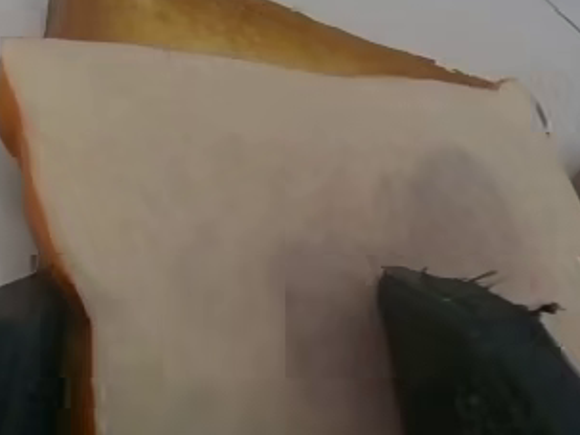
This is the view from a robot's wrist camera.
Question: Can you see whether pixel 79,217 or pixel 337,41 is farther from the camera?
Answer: pixel 337,41

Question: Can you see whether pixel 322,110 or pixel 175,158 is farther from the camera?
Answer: pixel 322,110

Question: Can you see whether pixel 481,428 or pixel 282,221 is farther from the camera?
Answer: pixel 282,221

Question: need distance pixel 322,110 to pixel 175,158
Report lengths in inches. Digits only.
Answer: 1.2

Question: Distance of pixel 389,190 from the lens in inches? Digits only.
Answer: 4.7

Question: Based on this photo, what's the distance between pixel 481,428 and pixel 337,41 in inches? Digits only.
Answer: 3.6

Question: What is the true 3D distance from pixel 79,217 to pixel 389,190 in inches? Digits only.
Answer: 2.0

